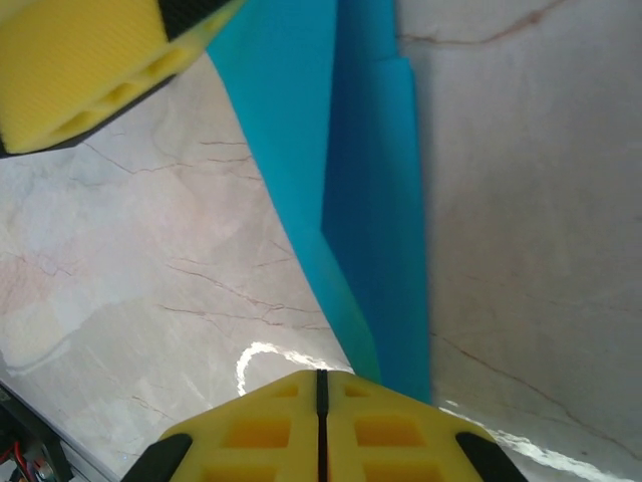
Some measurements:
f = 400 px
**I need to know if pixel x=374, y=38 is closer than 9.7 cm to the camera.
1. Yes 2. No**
1

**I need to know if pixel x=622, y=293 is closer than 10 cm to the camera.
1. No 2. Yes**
2

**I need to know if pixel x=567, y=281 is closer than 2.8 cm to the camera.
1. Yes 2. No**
2

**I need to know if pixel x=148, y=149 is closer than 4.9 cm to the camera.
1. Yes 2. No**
2

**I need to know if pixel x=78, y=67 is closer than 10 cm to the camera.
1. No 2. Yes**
2

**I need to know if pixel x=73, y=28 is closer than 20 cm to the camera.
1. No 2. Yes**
2

